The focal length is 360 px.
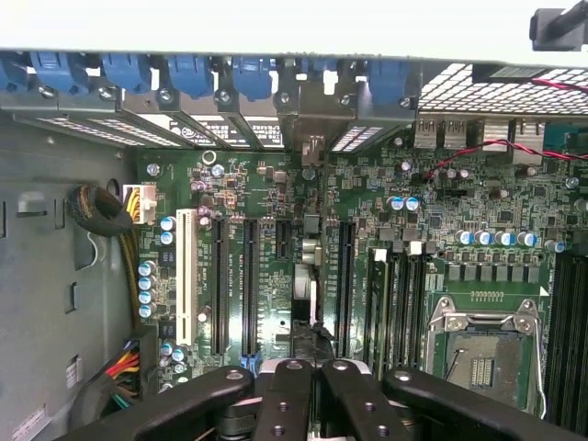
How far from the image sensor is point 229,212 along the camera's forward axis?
0.23 metres

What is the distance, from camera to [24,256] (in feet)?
0.48

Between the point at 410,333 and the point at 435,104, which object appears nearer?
the point at 435,104

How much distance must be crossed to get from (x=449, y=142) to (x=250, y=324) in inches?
6.67

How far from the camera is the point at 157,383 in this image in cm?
23.9

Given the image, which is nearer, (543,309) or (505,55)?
(505,55)

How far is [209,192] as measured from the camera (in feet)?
0.76

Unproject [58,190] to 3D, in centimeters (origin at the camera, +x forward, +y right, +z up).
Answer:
(16.7, -11.0, 1.6)

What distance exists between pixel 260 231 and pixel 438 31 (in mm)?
171

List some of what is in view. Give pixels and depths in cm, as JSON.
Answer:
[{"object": "motherboard", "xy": [386, 239], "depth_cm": 23.0}]

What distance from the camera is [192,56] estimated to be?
0.349ft

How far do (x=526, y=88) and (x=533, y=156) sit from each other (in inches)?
2.62

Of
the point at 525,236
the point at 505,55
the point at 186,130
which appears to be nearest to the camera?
the point at 505,55

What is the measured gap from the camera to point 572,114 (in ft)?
0.63

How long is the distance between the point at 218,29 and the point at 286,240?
0.16m

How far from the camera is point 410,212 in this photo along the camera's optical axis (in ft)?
0.76

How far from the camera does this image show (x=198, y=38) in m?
0.08

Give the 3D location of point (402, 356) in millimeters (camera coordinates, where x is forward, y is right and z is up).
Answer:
(240, 73, -88)
